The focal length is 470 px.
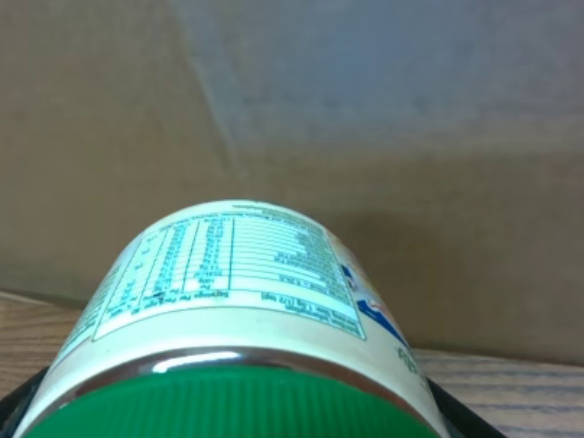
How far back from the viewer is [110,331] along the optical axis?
70 millimetres

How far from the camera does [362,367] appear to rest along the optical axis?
2.63 inches

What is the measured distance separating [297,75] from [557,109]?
0.076 meters

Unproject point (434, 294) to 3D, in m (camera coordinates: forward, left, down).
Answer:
(0.213, -0.061, 0.033)

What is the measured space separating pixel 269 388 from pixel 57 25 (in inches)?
6.37

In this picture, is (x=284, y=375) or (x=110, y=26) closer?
(x=284, y=375)

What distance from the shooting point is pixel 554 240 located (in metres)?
0.175

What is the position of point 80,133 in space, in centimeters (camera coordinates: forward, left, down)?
(20.0, 9.5, -3.8)

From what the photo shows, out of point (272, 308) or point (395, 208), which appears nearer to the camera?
point (272, 308)

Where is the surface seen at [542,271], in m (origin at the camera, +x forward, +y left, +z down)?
(0.187, -0.093, 0.020)

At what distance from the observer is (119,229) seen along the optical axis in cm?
24.5

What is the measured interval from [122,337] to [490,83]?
123 mm

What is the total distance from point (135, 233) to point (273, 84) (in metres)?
0.127

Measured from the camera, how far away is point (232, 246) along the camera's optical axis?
8.8 cm

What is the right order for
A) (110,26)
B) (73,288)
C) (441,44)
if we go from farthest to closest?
(73,288), (110,26), (441,44)

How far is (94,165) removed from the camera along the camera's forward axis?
213 mm

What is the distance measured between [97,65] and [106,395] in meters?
0.148

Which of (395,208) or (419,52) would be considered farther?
(395,208)

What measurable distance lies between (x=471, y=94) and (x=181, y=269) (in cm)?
10.6

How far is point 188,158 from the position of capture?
0.193 meters

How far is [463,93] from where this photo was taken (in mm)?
144

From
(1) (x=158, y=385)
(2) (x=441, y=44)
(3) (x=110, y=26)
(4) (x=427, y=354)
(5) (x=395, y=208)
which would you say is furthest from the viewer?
(4) (x=427, y=354)

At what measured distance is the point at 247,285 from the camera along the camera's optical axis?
7.6 cm
